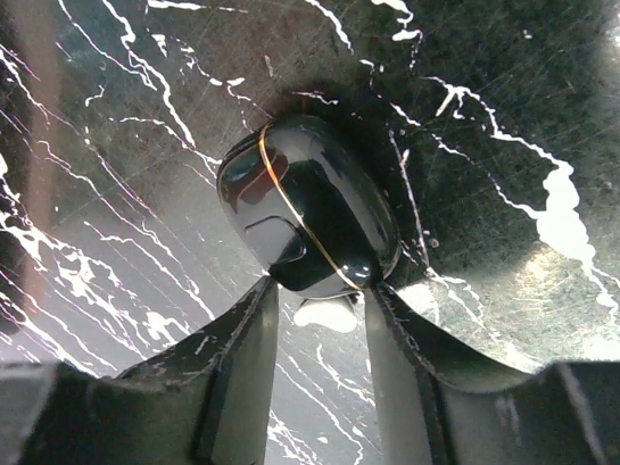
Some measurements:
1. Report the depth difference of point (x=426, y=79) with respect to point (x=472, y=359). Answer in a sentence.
The distance from the camera to point (x=426, y=79) minus the distance to point (x=472, y=359) comes out to 25 millimetres.
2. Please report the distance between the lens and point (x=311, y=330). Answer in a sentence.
The distance from the camera to point (x=311, y=330) is 179 millimetres.
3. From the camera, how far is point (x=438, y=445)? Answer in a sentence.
Point (x=438, y=445) has a depth from the camera of 57 millimetres.
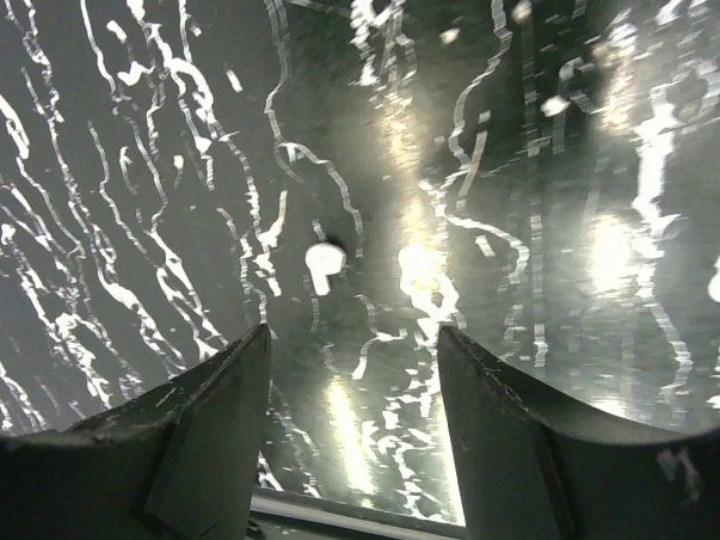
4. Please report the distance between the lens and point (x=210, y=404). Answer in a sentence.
The distance from the camera to point (x=210, y=404) is 92 millimetres.
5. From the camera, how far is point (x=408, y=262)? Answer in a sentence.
Point (x=408, y=262) has a depth from the camera of 231 millimetres.
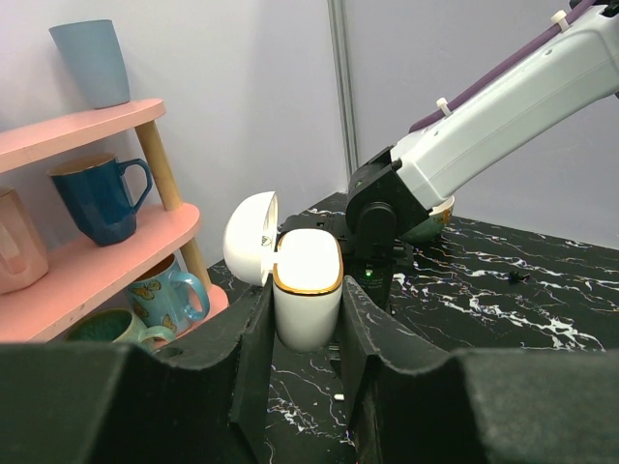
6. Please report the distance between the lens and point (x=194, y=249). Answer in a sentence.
The distance from the camera to point (x=194, y=249) is 638 millimetres.
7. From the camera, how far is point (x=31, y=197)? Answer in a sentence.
Point (x=31, y=197) has a depth from the camera of 536 millimetres.
